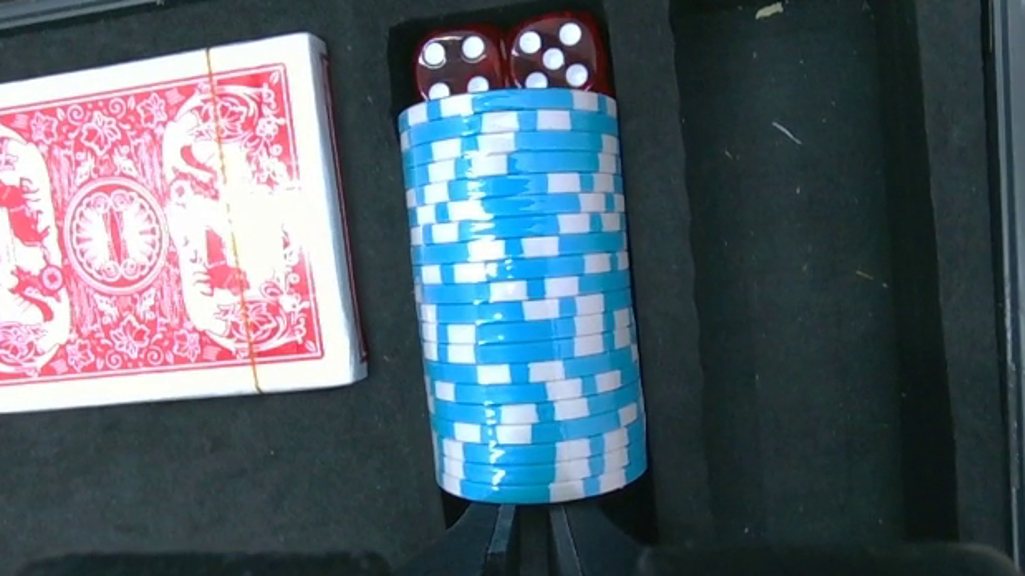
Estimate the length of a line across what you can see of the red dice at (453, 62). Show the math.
Physical span ≈ 1.6 cm
Opposite edges: (417, 68), (503, 54)
Apparent span = √((503 - 417)² + (68 - 54)²) = 87 px
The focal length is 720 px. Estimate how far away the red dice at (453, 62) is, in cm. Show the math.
Distance = focal length · physical span / apparent span = 720 · 1.6 / 87 = 13.2 cm
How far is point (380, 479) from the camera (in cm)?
14.0
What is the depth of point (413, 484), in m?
0.139
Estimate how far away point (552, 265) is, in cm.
11.6
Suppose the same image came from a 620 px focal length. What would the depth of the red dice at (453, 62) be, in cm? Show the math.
Distance = focal length · physical span / apparent span = 620 · 1.6 / 87 = 11.4 cm
